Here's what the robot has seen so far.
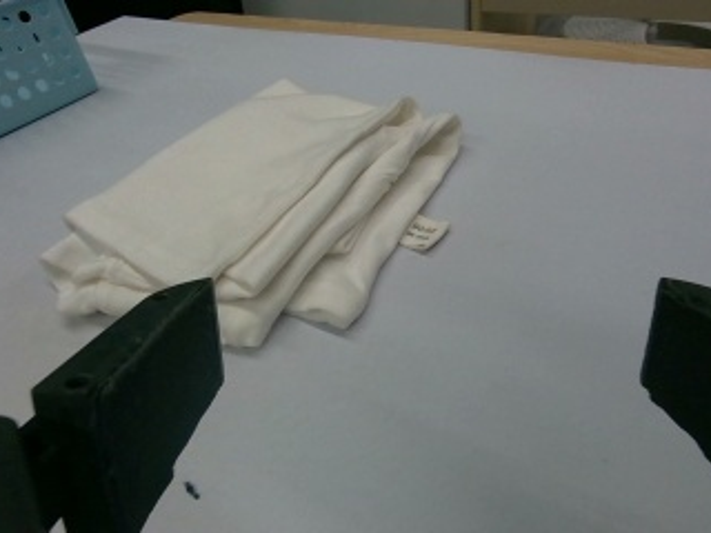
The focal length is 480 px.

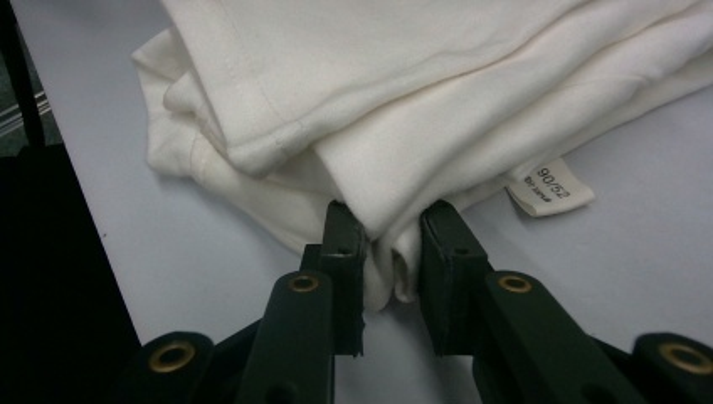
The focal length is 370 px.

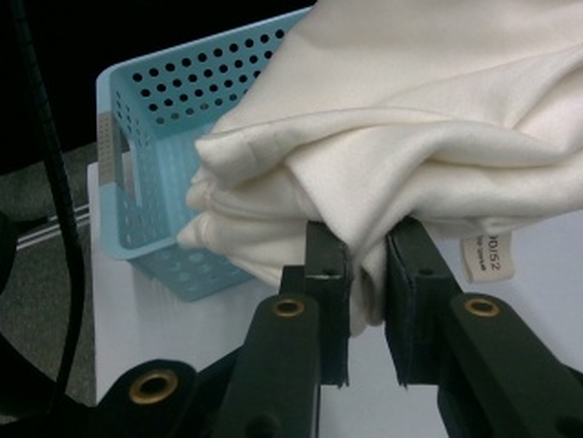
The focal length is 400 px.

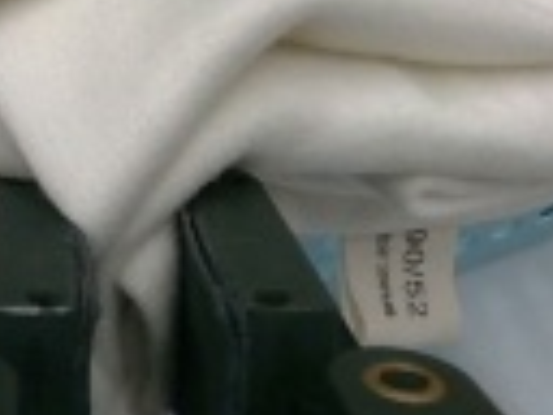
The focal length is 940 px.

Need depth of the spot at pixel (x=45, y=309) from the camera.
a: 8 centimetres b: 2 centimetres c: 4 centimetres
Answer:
a
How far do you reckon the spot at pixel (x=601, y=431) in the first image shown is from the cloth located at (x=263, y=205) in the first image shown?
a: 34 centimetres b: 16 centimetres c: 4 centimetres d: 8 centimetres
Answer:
b
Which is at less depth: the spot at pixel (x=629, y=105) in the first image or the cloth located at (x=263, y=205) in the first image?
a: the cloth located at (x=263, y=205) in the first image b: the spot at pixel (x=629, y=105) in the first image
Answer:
a
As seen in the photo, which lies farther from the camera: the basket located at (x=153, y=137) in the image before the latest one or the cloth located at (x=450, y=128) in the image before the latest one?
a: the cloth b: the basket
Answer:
b
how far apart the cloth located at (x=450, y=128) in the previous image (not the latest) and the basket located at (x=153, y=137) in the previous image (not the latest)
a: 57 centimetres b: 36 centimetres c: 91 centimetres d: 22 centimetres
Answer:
b
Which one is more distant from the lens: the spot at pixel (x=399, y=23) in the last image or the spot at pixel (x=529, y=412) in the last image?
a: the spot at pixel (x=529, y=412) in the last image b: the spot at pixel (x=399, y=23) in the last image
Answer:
a
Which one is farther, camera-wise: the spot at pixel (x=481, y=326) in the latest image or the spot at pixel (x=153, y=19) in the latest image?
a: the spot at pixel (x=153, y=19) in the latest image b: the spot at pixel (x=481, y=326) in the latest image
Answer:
b
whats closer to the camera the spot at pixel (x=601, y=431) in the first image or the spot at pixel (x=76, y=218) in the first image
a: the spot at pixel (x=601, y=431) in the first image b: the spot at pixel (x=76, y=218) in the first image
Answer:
a
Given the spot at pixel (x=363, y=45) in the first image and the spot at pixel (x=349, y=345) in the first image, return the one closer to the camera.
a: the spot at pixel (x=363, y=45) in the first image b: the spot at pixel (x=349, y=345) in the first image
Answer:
b
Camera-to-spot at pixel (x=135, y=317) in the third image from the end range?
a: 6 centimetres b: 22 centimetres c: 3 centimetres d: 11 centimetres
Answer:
d
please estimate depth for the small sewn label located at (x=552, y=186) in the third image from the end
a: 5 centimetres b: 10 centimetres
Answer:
b
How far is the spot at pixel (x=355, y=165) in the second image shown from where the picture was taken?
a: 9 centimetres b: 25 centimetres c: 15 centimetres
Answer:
a
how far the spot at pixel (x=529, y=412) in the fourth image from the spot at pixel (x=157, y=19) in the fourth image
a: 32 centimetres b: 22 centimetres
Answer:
b
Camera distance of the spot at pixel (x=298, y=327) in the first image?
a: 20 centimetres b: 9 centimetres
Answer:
a
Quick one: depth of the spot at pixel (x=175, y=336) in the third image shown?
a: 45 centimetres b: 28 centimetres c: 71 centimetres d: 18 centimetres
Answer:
b
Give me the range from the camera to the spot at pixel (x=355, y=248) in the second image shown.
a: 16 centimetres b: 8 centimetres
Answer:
b
